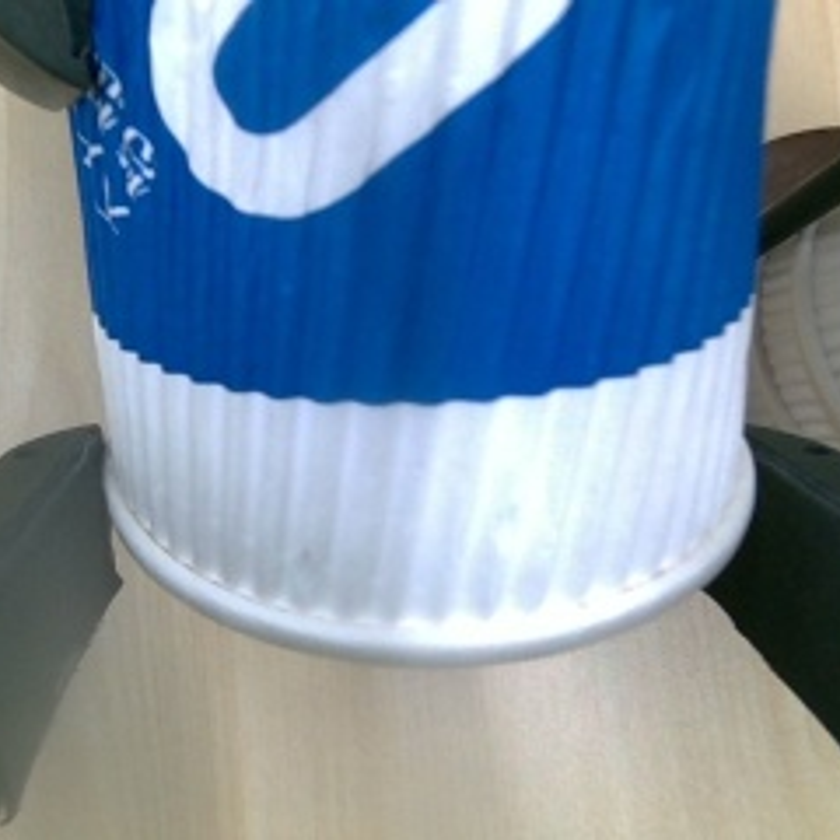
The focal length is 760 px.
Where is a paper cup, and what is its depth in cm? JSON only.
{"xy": [418, 194], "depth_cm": 5.5}
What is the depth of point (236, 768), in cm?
15.8
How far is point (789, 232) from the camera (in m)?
0.128
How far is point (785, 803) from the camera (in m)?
0.161
